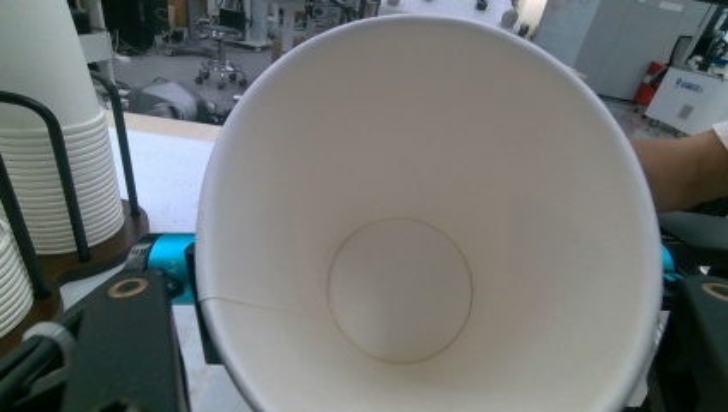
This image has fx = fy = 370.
How far is the spot at pixel <515, 117> from where the picture was taken? Round it.
8 cm
How far is the spot at pixel <406, 256> from where the picture was taken? Round it.
12 cm
How far is the spot at pixel <148, 98> from where the picture was taken? Round it.
177 cm
How far is the spot at pixel <74, 201> from where the picture was taken? Round it.
25 cm
